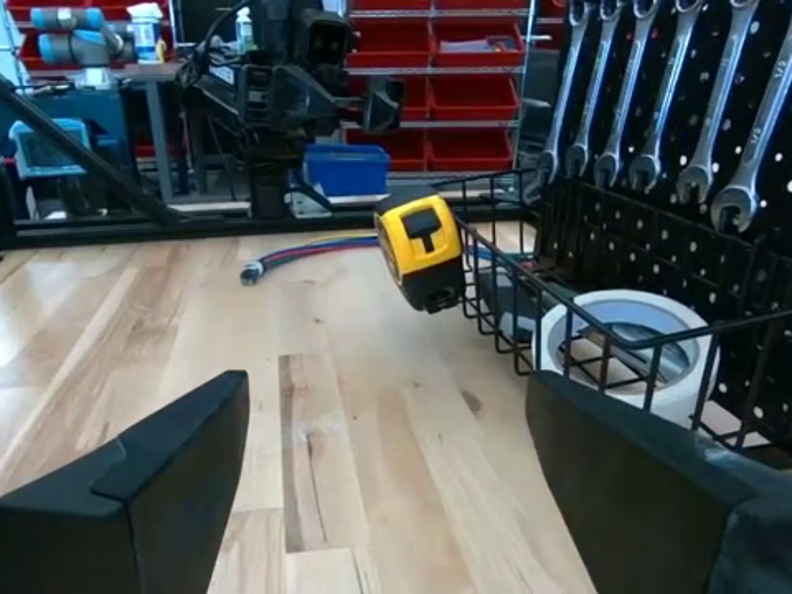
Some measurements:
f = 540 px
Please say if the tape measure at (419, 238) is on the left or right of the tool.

right

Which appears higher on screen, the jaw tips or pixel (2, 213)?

pixel (2, 213)

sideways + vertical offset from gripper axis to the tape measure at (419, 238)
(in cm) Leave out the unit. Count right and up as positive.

[+4.7, -3.8]

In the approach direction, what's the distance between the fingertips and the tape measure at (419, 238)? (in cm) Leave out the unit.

27.9

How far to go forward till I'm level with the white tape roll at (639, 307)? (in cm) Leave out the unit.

22.4

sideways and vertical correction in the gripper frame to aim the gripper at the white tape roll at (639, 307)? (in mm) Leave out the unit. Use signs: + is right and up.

[+183, -70]

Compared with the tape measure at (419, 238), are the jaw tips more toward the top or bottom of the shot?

bottom

